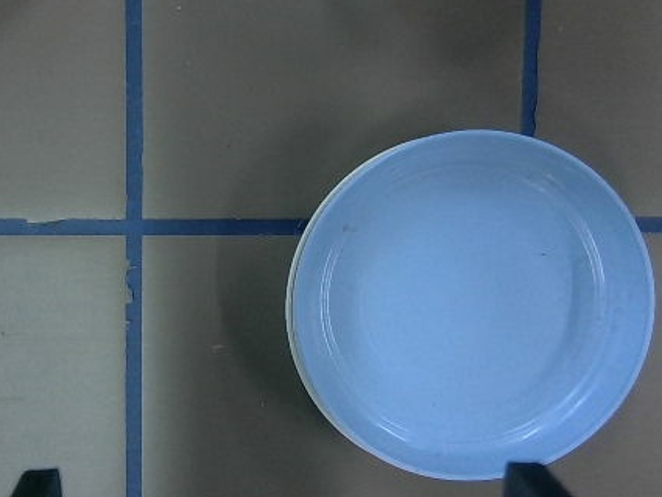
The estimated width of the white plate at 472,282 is 0.214 m.
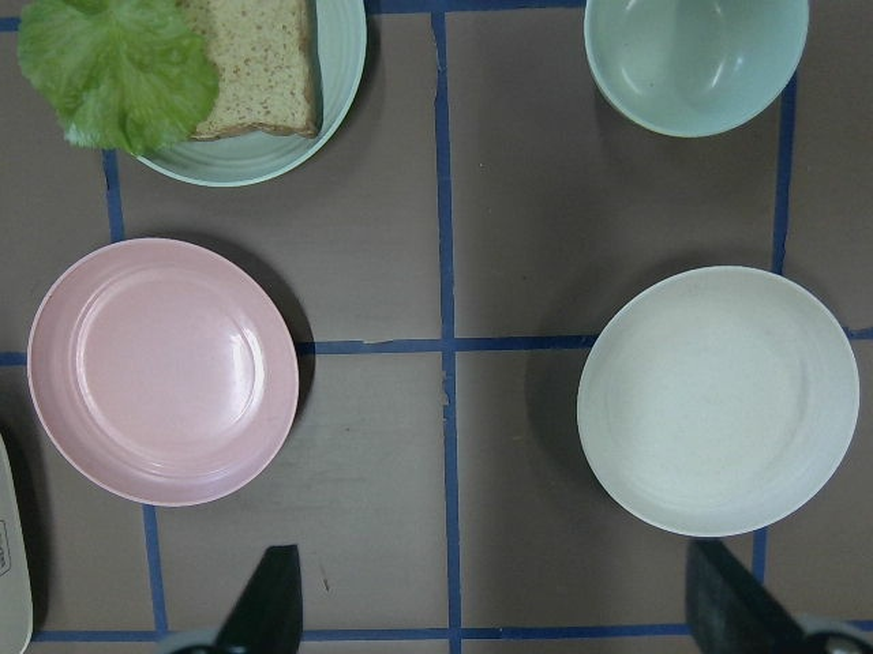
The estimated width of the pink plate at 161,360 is 0.205 m.
